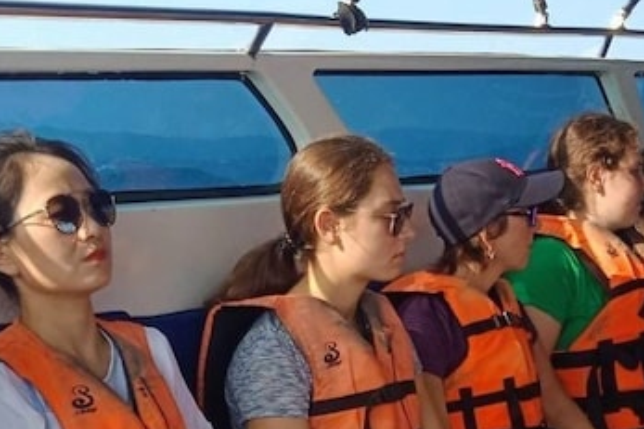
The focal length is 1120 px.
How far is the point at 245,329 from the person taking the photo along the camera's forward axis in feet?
7.52

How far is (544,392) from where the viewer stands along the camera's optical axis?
2871 millimetres

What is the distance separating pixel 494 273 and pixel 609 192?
1.66ft

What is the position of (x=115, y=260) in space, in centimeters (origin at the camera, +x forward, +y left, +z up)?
(245, 45, -10)

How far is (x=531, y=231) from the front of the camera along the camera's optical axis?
9.85 feet

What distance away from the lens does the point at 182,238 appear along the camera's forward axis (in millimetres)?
2605

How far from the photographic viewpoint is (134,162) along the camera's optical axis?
2.84m

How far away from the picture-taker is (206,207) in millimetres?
2716

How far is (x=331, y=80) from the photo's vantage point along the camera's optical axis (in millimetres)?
3397

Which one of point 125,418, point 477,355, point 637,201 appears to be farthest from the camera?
point 637,201

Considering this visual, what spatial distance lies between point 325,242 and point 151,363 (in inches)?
19.1

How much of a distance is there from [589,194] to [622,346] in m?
0.44

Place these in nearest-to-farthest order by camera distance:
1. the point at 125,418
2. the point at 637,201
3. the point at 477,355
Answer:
the point at 125,418, the point at 477,355, the point at 637,201

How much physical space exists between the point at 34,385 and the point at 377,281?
97 centimetres

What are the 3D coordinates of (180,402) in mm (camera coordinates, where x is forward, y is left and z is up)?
(2073, 263, -350)

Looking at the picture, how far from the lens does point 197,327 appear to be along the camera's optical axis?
99.8 inches

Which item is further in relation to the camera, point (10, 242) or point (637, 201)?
point (637, 201)

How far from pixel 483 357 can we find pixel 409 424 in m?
0.43

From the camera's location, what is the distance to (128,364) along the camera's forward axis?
2005 millimetres

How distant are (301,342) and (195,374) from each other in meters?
0.36

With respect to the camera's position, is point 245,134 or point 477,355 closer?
point 477,355

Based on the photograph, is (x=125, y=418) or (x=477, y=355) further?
(x=477, y=355)

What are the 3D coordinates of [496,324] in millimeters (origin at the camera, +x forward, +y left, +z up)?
(2685, -422, -265)
